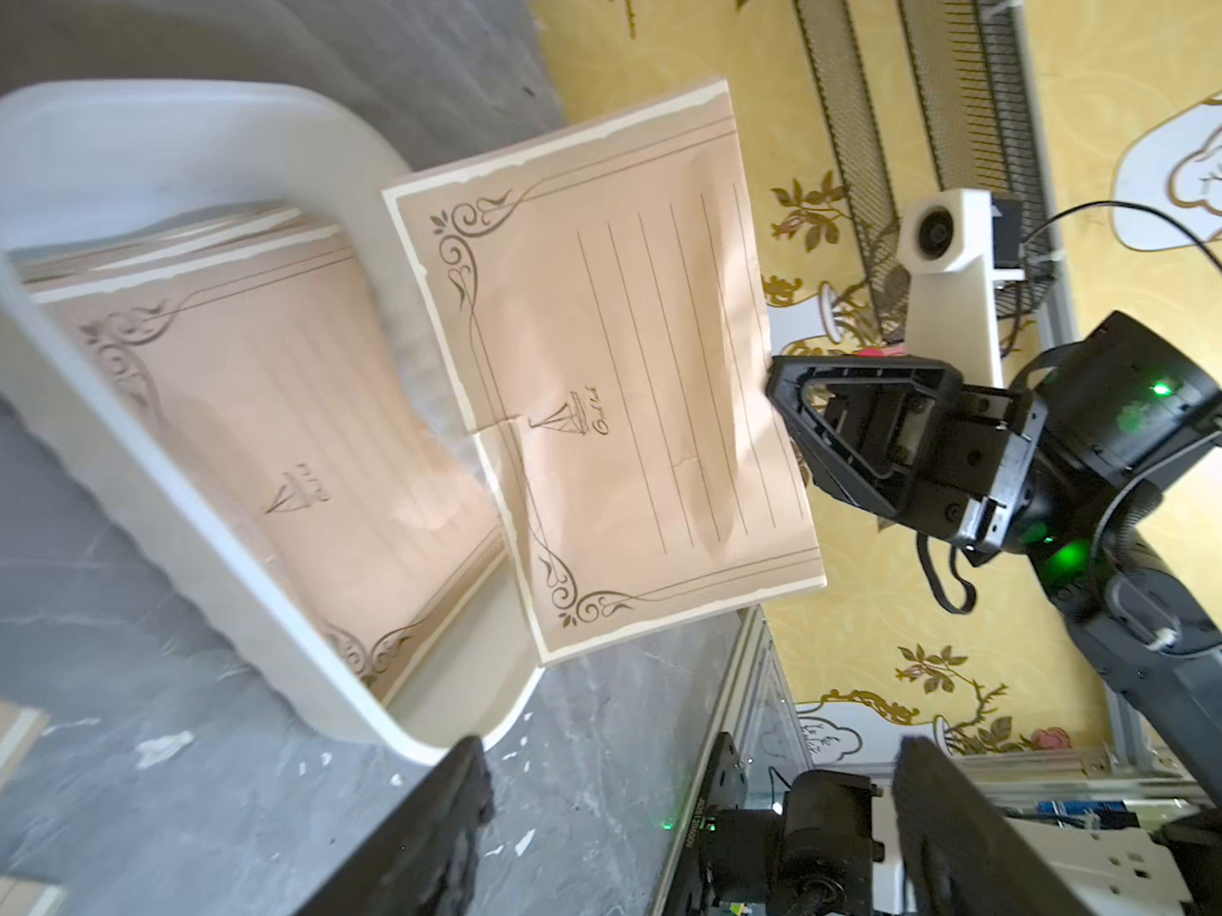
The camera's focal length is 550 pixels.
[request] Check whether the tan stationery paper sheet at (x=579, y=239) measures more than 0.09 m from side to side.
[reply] yes
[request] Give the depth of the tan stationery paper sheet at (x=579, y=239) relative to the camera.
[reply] 189 mm
